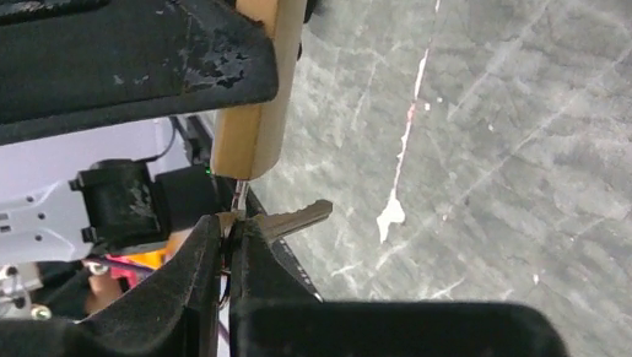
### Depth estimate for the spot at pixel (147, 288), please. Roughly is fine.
Close to 0.09 meters.

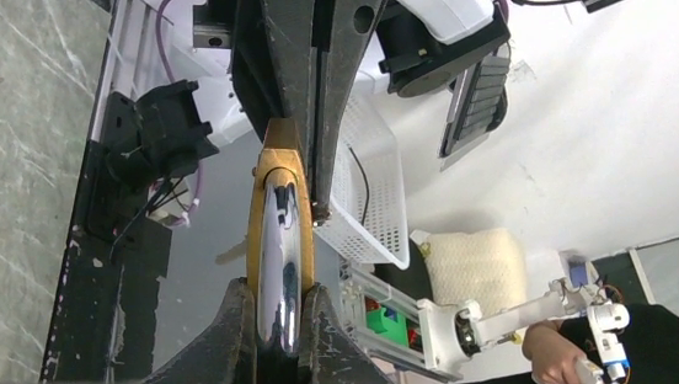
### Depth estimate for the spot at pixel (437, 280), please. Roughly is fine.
Close to 1.69 meters.

